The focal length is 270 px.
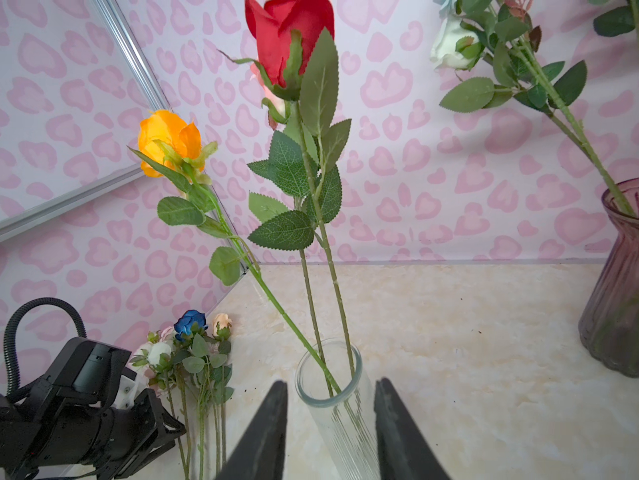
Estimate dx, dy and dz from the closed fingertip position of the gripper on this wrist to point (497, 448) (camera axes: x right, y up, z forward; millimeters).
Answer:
(213, -184, 220)

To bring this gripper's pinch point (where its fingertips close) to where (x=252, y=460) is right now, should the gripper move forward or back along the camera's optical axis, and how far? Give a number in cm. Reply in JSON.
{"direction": "back", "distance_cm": 3.2}

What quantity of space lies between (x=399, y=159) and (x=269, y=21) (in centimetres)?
44.6

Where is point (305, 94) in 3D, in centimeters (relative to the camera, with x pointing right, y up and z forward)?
(-0.9, 9.1, 18.0)

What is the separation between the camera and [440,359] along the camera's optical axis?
0.428m

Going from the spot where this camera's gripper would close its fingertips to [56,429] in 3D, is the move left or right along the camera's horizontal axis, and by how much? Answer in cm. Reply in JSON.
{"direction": "left", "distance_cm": 29.0}

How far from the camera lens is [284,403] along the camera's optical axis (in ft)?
0.296

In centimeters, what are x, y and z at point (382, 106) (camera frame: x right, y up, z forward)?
(12.7, 24.8, 52.9)

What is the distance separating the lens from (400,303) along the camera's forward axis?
0.554 meters

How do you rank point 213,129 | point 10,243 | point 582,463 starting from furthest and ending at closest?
point 213,129, point 10,243, point 582,463

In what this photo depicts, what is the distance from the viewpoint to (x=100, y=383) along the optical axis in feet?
1.110

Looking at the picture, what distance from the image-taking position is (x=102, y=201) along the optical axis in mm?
653

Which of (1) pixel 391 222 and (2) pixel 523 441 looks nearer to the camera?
(2) pixel 523 441

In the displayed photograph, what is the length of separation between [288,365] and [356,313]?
17.1 cm

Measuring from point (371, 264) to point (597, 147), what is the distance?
46.3 cm

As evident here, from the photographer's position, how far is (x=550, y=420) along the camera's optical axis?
316 mm

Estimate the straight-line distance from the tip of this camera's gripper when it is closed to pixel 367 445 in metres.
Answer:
0.212

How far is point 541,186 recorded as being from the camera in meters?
0.475

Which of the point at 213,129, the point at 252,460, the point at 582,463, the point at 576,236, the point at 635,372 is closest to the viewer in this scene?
the point at 252,460

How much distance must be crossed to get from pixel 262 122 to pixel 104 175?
1.286 feet

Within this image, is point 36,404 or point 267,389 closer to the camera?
point 36,404

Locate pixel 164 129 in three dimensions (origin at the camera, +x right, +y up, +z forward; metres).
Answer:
(-0.156, 0.104, 0.277)

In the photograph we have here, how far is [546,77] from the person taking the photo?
0.930ft

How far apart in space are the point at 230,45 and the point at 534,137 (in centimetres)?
63.4

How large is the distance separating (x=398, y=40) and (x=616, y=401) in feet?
1.887

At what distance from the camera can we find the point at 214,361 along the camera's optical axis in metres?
0.557

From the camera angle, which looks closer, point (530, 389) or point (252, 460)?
point (252, 460)
